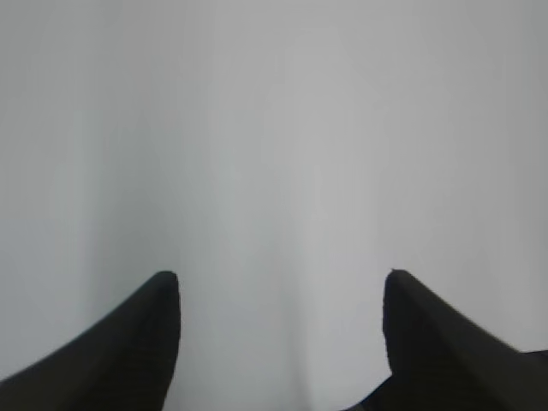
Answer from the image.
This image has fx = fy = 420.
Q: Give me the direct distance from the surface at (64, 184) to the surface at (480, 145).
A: 0.32m
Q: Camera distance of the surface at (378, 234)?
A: 0.31m
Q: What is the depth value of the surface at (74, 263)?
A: 0.31m
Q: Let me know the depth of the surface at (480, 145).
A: 0.33m
